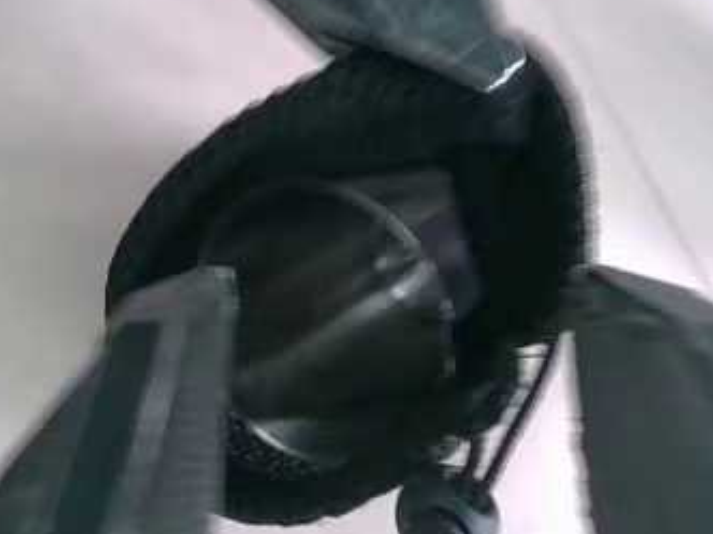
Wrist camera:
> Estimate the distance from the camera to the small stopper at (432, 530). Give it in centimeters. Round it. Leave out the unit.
13
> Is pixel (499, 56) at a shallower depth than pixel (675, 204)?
yep
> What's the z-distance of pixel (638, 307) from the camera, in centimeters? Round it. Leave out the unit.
8
